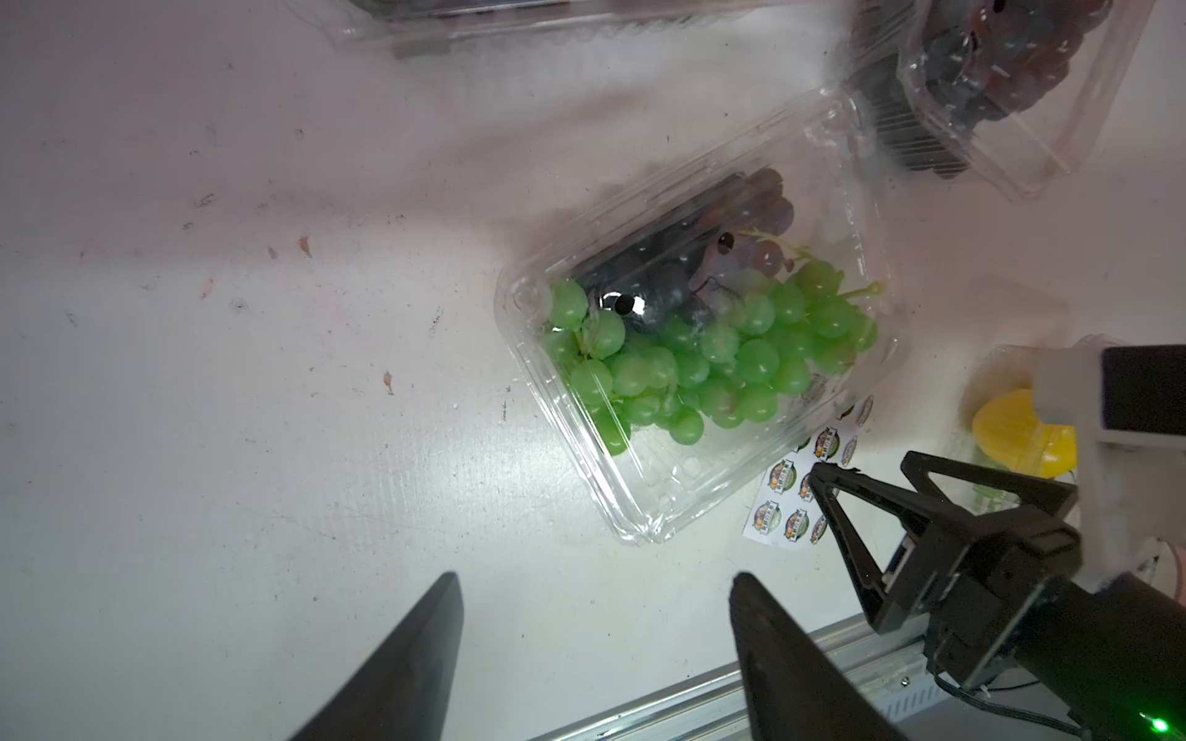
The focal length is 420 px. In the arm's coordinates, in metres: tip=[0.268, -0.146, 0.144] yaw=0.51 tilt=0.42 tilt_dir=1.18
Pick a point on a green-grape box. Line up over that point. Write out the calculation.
Green-grape box: at (700, 334)
Going straight down, the gripper lands at: (511, 411)
Gap right in the picture ~ 0.080 m
Gap up in the picture ~ 0.041 m
Picture right, in the arm's axes = (cos(yaw), sin(yaw)) = (cos(0.51), sin(0.51)) = (0.873, 0.488)
Picture up, in the arm's axes = (-sin(yaw), cos(yaw)) = (-0.488, 0.873)
Move = gap right * picture right + gap up * picture up = 0.080 * (0.873, 0.488) + 0.041 * (-0.488, 0.873) = (0.050, 0.075) m
Target = tip + move = (0.268, -0.146) + (0.050, 0.075) = (0.318, -0.071) m
Distance to move = sqrt(0.050**2 + 0.075**2) = 0.090 m
Lined up already (within 0.02 m)? 0.090 >= 0.02, so no
